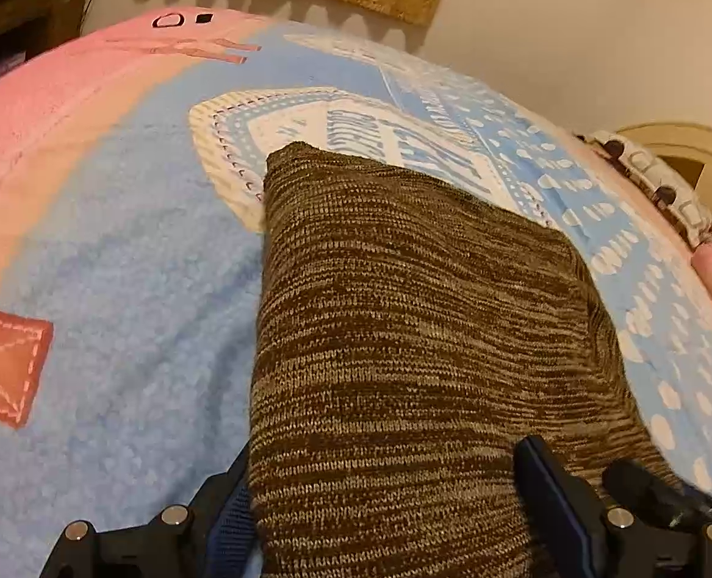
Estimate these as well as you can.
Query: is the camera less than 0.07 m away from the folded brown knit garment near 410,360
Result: no
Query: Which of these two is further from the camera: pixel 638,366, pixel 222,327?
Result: pixel 638,366
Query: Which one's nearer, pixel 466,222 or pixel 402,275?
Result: pixel 402,275
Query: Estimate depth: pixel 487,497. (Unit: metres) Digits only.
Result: 0.078
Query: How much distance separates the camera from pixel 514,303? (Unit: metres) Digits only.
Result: 0.142
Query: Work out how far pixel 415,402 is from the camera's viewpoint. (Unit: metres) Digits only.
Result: 0.088
